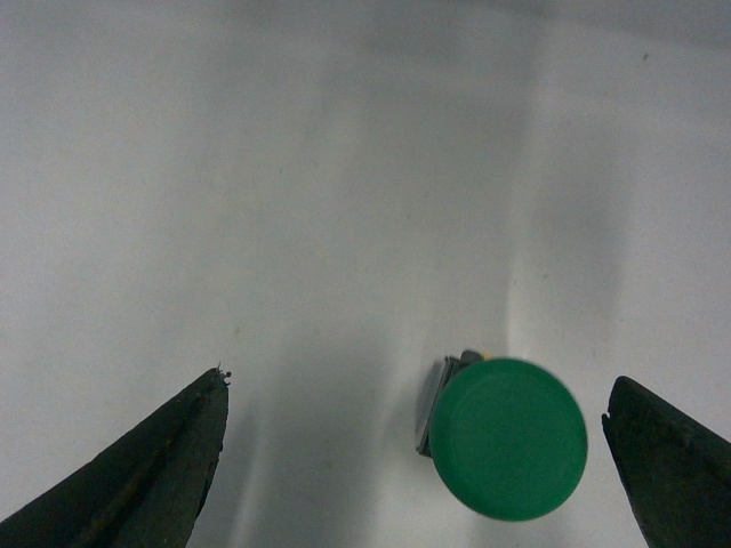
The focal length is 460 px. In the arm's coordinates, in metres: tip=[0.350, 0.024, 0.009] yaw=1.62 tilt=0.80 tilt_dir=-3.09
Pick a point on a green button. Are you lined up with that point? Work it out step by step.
Green button: pixel (508, 438)
Spot straight below the gripper: (397, 397)
Gap right in the image: about 0.023 m
Gap up in the image: about -0.011 m
Image right, in the arm's axes = (cos(yaw), sin(yaw)) = (cos(1.62), sin(1.62)) = (-0.049, 0.999)
Image up, in the arm's axes = (-sin(yaw), cos(yaw)) = (-0.999, -0.049)
Move = gap right * image right + gap up * image up = 0.023 * (-0.049, 0.999) + (-0.011) * (-0.999, -0.049) = (0.010, 0.024) m
Goal = tip + move = (0.350, 0.024) + (0.010, 0.024) = (0.360, 0.048) m
Length of the move = sqrt(0.010^2 + 0.024^2) = 0.026 m
Lined up (within 0.02 m)? 0.026 >= 0.02, so no
